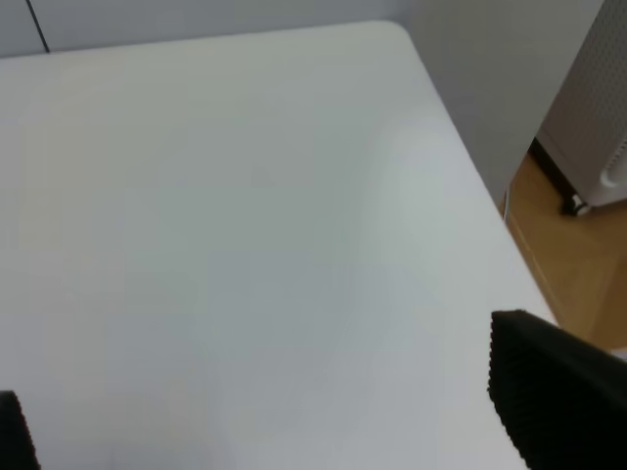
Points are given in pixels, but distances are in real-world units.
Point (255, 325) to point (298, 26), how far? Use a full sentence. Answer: The actual distance between point (255, 325) and point (298, 26) is close to 37.7 cm.
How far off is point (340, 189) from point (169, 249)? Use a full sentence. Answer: Between point (169, 249) and point (340, 189), the distance is 15.2 cm.
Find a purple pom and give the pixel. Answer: The camera can't see the purple pom from here.
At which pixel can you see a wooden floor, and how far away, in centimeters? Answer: (577, 264), 133.2 cm
